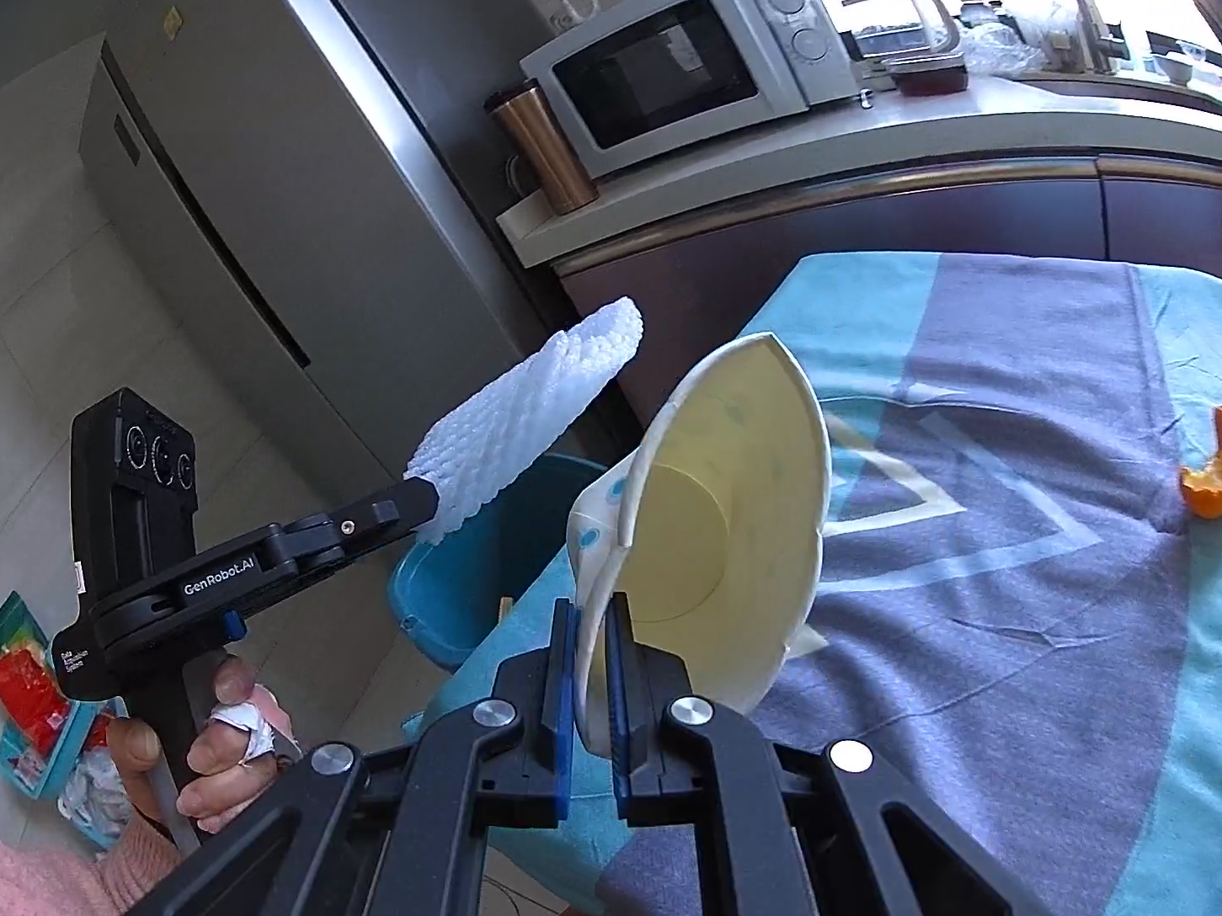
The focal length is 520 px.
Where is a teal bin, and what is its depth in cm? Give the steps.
Pixel: (447, 589)
Edge pixels: (409, 637), (566, 456)
Apparent size = sqrt((566 - 409)^2 + (637 - 456)^2) = 240 px
Physical size ≈ 19.9 cm
Depth = focal length * physical size / apparent size = 520 * 19.9 / 240 = 43.1 cm
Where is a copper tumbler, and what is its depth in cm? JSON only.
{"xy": [522, 111], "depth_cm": 53.4}
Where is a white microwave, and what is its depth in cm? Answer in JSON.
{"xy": [639, 72], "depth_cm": 55.4}
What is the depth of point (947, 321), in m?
0.248
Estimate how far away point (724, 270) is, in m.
0.558
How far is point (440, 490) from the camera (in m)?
0.200
